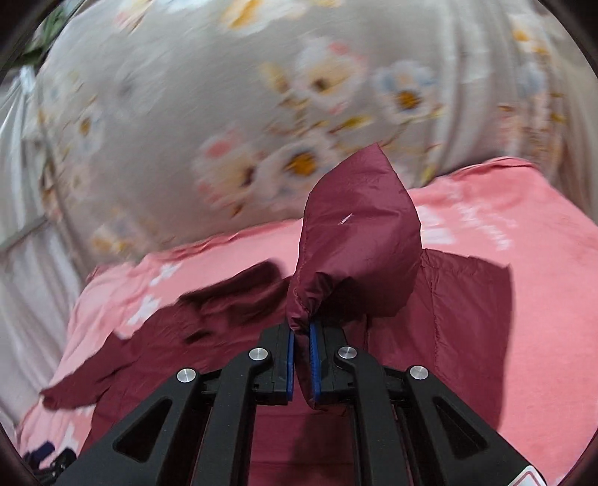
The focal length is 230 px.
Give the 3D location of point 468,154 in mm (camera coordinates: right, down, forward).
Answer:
(427, -246, 437)

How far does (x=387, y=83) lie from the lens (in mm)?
383

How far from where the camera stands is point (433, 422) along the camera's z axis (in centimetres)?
4.0

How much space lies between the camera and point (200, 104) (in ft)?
1.231

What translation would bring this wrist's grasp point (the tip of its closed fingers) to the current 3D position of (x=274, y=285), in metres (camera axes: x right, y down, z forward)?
(-0.041, 0.016, 0.217)

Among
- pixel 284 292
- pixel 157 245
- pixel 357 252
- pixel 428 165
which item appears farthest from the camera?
pixel 157 245

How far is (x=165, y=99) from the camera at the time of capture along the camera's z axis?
355 mm

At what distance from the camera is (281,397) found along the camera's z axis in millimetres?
62

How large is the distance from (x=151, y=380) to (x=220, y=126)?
49.8 cm

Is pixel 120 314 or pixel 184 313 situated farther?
pixel 120 314

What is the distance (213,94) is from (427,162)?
51.6 cm

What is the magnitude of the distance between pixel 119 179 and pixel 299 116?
1.659 ft

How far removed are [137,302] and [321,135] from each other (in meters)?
0.658

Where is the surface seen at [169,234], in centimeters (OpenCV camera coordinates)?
(-39.2, -5.0, 60.9)

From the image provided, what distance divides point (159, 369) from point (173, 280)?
0.309 m

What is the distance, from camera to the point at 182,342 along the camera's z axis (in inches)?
13.58

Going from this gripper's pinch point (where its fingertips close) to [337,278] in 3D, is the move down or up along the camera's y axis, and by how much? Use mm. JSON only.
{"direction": "up", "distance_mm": 26}

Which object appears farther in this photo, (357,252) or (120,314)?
(120,314)

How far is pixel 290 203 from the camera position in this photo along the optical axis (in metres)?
0.565

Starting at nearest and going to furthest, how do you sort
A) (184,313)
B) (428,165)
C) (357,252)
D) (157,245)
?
(357,252)
(184,313)
(428,165)
(157,245)

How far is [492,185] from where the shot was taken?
0.399 metres

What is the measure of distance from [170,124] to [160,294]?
0.429 meters

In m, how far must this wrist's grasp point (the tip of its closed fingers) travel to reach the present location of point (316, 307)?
0.040

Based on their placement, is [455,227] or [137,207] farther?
[137,207]

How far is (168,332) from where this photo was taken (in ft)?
1.222

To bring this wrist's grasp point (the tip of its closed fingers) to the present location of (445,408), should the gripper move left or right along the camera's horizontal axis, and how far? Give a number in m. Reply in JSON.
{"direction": "right", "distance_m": 0.041}

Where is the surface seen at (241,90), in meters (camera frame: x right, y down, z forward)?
(-0.119, -0.323, 0.373)
